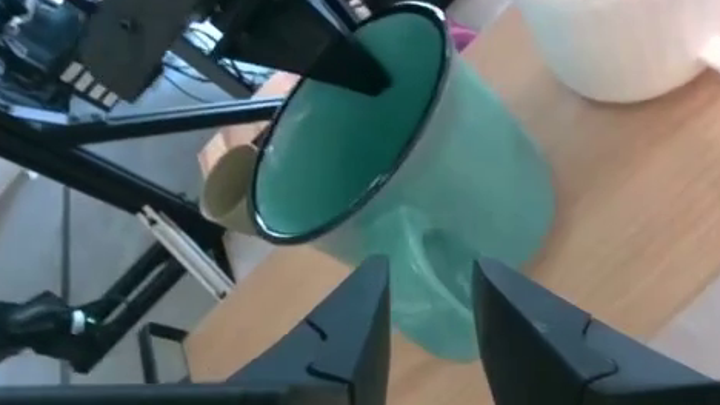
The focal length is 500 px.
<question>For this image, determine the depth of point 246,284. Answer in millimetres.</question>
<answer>357</answer>
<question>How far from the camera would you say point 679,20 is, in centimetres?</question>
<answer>17.9</answer>
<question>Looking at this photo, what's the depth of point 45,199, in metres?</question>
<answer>2.879</answer>
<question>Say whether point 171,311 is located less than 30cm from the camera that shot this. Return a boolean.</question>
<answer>false</answer>
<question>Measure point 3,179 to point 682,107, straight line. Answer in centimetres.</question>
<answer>382.1</answer>
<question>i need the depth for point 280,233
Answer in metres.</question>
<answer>0.196</answer>
